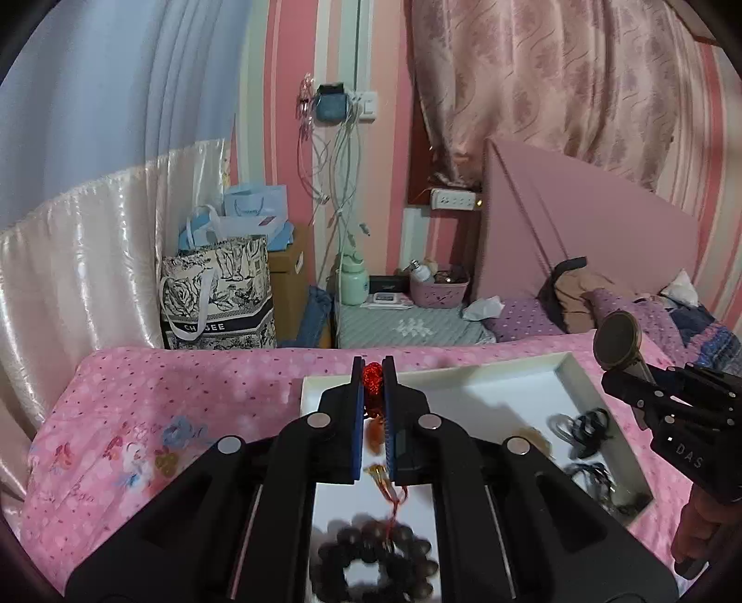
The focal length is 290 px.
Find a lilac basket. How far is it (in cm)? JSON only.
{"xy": [426, 294], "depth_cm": 92.2}
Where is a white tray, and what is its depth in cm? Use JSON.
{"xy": [498, 398], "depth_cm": 28.3}
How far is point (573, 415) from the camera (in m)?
0.255
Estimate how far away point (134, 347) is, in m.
0.313
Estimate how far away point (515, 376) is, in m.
0.302
